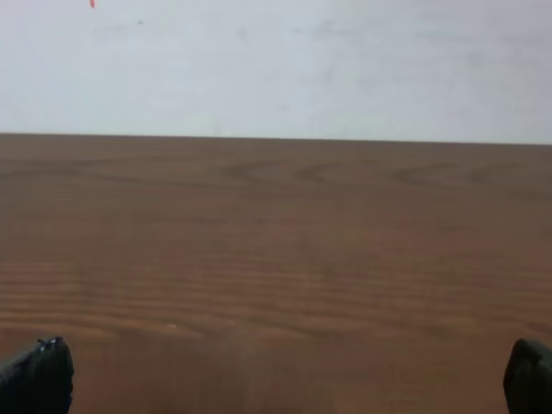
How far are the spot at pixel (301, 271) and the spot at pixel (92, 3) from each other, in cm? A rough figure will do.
Roughly 41 centimetres in a straight line.
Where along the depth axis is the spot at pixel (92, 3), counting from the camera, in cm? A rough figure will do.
About 54 centimetres.
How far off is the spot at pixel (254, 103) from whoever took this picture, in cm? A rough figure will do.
Maybe 61 centimetres.
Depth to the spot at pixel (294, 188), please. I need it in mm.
503 millimetres.
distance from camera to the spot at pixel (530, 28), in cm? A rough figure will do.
The spot at pixel (530, 28) sits about 56 centimetres away.
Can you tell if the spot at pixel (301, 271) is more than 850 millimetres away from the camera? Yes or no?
No
